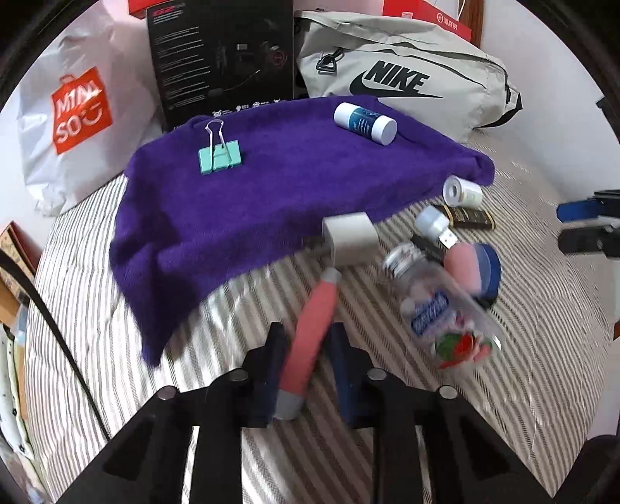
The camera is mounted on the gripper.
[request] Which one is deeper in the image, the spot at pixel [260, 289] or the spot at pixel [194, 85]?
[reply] The spot at pixel [194, 85].
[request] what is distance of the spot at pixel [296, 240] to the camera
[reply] 0.148 m.
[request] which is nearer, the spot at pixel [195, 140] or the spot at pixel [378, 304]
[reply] The spot at pixel [378, 304].
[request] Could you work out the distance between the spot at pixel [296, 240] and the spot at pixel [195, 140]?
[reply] 0.201 m.
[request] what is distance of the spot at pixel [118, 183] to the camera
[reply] 0.230 m.
